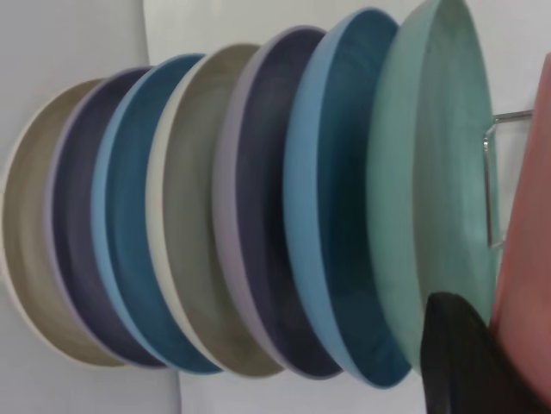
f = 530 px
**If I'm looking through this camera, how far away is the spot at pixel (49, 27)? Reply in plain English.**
Measured from the camera, the spot at pixel (49, 27) is 389 mm away.

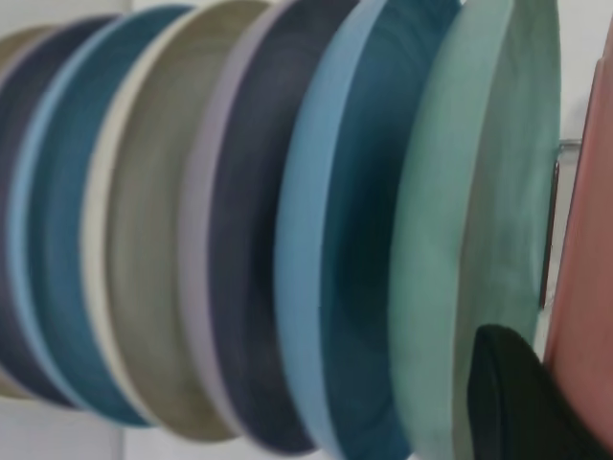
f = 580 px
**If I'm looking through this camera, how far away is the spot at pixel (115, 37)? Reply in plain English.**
Measured from the camera, the spot at pixel (115, 37) is 233 mm away.

